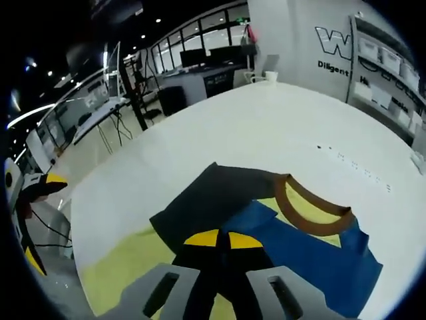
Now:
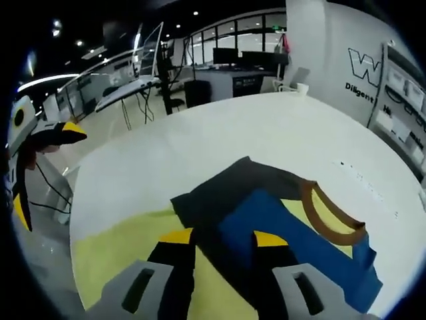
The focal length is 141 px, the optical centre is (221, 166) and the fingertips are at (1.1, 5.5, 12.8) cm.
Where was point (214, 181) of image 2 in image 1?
[186, 194]
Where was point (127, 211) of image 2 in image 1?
[119, 234]
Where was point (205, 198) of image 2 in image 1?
[179, 212]
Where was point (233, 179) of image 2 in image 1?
[203, 189]
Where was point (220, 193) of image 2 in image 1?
[192, 205]
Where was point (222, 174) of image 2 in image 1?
[192, 185]
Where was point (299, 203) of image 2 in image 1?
[273, 200]
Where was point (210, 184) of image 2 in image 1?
[181, 198]
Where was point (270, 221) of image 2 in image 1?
[244, 224]
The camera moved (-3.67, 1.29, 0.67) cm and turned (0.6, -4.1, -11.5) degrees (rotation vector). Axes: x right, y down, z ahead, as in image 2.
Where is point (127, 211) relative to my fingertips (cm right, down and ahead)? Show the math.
Match in image 1: (119, 234)
Lens distortion: too large to triangulate
Depth by eye ≈ 18.1 cm
Right of the camera ≈ -14.9 cm
Down from the camera ≈ 7.0 cm
From the fingertips = (right, down, depth) - fingertips = (-14.9, 7.0, 18.1) - (1.1, 5.5, 12.8) = (-16.0, 1.5, 5.3) cm
Between the fingers? no
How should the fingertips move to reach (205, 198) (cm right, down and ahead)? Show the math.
Match in image 1: (179, 212)
Lens distortion: too large to triangulate
Depth by eye ≈ 18.9 cm
Right of the camera = (x - centre x) · depth / focal length = (205 - 221) · 18.9 / 141 = -2.1 cm
Down from the camera = (y - centre y) · depth / focal length = (198 - 166) · 18.9 / 141 = 4.3 cm
From the fingertips = (right, down, depth) - fingertips = (-2.1, 4.3, 18.9) - (1.1, 5.5, 12.8) = (-3.2, -1.2, 6.1) cm
Between the fingers? no
